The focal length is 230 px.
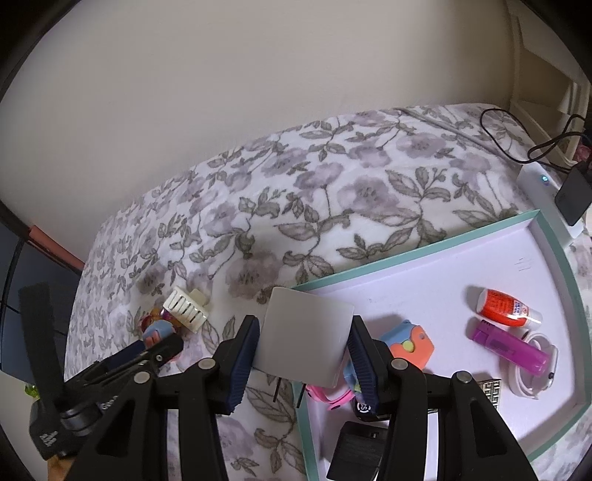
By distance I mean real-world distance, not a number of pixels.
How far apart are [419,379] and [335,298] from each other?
0.148m

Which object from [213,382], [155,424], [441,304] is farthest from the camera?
[441,304]

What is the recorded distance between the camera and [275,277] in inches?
9.79

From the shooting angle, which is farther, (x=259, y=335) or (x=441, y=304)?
(x=441, y=304)

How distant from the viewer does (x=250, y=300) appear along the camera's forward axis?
247 mm

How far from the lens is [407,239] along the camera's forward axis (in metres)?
0.214

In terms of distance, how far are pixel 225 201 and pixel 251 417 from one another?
0.305 metres

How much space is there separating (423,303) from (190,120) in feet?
1.697

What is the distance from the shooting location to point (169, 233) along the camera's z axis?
1.223ft

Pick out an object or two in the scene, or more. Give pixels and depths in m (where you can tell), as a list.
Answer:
- pink watch (333, 398)
- white power strip (544, 196)
- white square charger (307, 333): 0.104 m
- black box (355, 455)
- teal-rimmed tray (407, 255): 0.181 m
- white cable coil (533, 374)

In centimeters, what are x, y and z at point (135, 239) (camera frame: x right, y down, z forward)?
(-38.2, -4.9, 42.7)

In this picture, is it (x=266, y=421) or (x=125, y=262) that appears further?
(x=125, y=262)

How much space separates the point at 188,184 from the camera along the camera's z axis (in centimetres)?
42.8

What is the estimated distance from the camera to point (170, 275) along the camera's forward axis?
1.048 feet

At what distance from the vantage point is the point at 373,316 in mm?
192

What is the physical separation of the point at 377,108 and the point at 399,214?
0.895ft

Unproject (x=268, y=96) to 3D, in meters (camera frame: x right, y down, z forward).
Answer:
(-0.060, -0.308, 0.341)

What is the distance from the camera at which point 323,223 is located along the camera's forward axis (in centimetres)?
25.6
